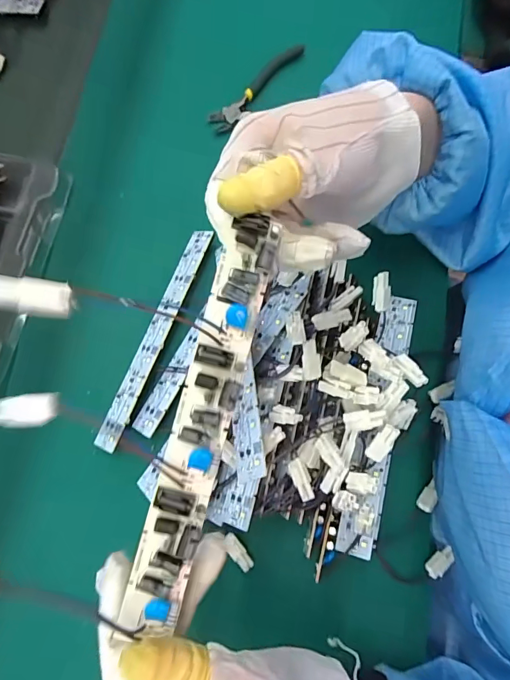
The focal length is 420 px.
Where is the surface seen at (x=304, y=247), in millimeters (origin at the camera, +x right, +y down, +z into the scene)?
(24, -44, 200)

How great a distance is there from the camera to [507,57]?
0.414 metres

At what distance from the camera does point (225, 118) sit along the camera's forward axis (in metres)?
0.395

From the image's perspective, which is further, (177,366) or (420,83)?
(177,366)

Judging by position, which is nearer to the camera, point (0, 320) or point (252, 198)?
point (252, 198)

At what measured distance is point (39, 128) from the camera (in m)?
0.453

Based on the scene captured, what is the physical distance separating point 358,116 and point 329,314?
129 millimetres

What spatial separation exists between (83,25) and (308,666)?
62.0cm

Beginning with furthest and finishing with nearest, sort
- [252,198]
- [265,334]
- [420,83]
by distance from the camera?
[265,334] > [420,83] > [252,198]

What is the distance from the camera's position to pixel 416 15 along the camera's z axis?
49.4 cm

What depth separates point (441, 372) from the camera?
34.3 centimetres

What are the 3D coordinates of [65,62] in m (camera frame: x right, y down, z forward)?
(-0.212, -0.310, 0.464)

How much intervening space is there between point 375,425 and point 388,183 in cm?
14.0

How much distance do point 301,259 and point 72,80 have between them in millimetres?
439

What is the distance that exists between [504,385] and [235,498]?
0.597 feet

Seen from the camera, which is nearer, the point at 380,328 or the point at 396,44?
the point at 396,44

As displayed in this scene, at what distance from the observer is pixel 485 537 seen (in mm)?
206

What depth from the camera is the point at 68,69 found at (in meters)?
0.468

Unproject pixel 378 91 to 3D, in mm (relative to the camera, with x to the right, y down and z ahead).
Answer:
(63, -126, 211)

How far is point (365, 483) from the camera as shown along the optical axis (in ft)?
0.768

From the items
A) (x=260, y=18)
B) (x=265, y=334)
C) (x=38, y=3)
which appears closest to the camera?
(x=265, y=334)

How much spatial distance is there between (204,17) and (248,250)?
0.469 meters

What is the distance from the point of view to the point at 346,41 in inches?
20.37
